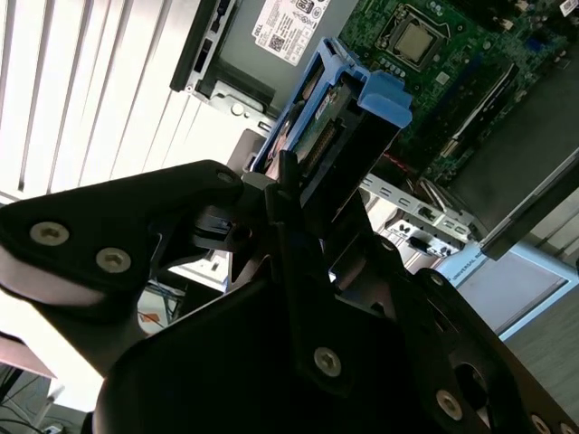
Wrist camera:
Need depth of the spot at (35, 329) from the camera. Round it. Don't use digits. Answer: seven centimetres
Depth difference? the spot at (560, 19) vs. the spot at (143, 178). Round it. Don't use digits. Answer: twenty-nine centimetres
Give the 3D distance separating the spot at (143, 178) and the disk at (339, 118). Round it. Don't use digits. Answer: seven centimetres
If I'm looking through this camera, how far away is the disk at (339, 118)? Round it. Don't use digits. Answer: thirteen centimetres
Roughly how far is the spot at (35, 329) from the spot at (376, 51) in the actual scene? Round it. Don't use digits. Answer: forty-three centimetres
